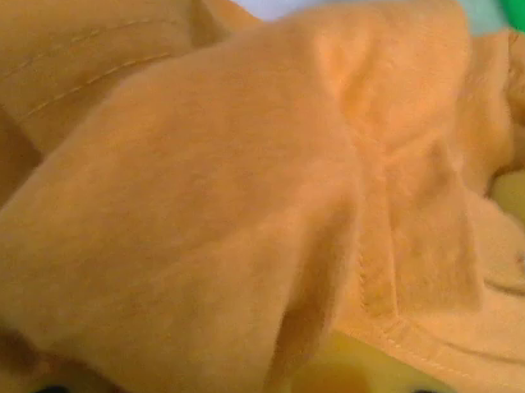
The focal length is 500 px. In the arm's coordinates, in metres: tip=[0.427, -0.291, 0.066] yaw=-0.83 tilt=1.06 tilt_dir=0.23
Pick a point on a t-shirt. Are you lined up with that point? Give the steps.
T-shirt: pixel (217, 200)
Going straight down, the gripper lands at: (122, 343)
Offset right in the image ~ -0.027 m (measured parallel to the ground, though from here the point appears right of the landing spot)
Offset up in the image ~ 0.013 m
Image right, in the arm's axes = (cos(yaw), sin(yaw)) = (cos(-0.83), sin(-0.83)) = (0.675, -0.738)
Image up, in the arm's axes = (-sin(yaw), cos(yaw)) = (0.738, 0.675)
Move = offset right * image right + offset up * image up = -0.027 * (0.675, -0.738) + 0.013 * (0.738, 0.675) = (-0.009, 0.029) m
Target = tip + move = (0.427, -0.291) + (-0.009, 0.029) = (0.418, -0.262) m
Distance to move = sqrt((-0.009)**2 + 0.029**2) = 0.030 m
Lined up (within 0.02 m)? 0.030 >= 0.02, so no
